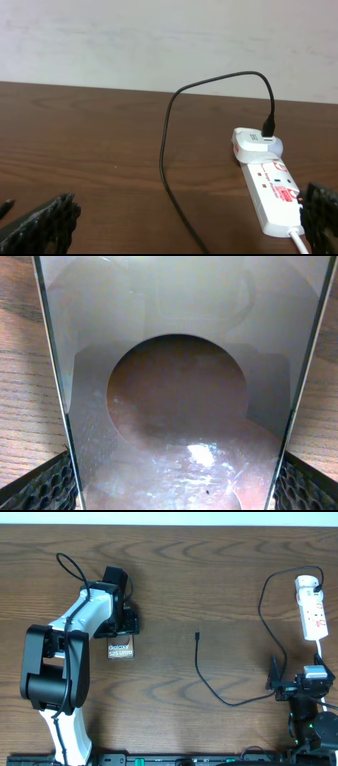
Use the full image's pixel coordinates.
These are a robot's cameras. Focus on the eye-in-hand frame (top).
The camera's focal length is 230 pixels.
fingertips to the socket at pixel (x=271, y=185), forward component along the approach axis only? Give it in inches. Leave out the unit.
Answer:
6.8
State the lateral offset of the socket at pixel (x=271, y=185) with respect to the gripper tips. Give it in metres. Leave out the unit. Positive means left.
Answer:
-0.120
